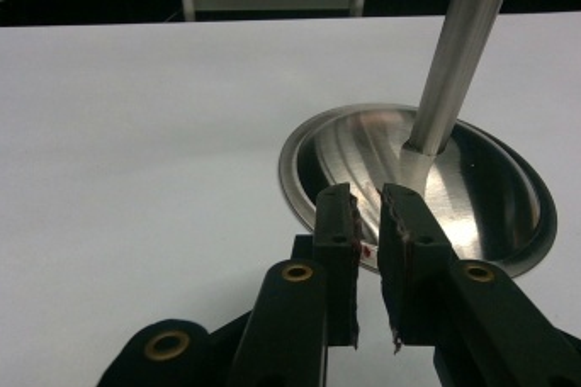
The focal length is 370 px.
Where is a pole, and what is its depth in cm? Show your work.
Position in the image: (451, 77)
Endpoints: (432, 66), (470, 81)
Size in the image = √((470 - 432)² + (81 - 66)²) = 41 px
Actual size ≈ 1.7 cm
Depth = focal length × actual size / size in the image = 370 × 1.7 / 41 = 15.3 cm
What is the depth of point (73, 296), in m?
0.127
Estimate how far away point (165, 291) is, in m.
0.132
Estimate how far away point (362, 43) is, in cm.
33.7
